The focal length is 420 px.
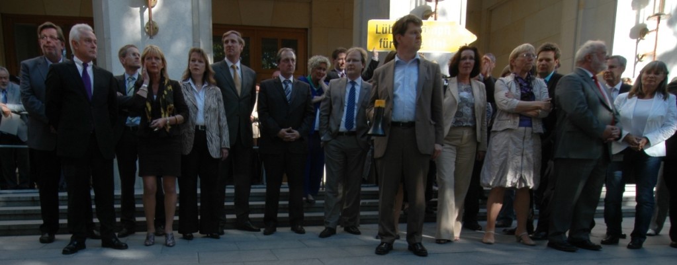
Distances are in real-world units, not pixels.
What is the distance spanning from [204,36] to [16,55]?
576 centimetres

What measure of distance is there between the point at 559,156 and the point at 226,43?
365 centimetres

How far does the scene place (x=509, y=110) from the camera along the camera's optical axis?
4129mm

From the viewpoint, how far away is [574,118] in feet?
13.0

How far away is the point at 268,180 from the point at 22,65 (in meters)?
2.71

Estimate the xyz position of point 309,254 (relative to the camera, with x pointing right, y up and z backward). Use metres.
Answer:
(-0.27, -1.13, -3.91)

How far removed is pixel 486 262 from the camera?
3658 mm

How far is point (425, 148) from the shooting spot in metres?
3.80

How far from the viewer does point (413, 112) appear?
3842 millimetres

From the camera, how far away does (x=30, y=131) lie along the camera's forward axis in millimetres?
4039

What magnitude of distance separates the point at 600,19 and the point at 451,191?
6078 millimetres

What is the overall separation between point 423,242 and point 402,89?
1630 millimetres

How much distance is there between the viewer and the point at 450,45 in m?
5.80

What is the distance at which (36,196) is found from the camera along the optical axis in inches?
203

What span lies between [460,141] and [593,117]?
1.21 m

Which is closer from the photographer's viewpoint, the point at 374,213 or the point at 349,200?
the point at 349,200

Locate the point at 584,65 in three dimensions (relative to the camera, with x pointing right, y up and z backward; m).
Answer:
(2.43, 0.66, -4.16)

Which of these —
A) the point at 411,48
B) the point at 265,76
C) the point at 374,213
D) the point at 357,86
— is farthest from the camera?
the point at 265,76

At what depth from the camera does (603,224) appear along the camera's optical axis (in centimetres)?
547

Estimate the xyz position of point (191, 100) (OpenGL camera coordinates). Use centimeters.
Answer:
(-147, 32, -420)

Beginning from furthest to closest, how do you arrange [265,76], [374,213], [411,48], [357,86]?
[265,76]
[374,213]
[357,86]
[411,48]

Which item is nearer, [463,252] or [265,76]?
[463,252]
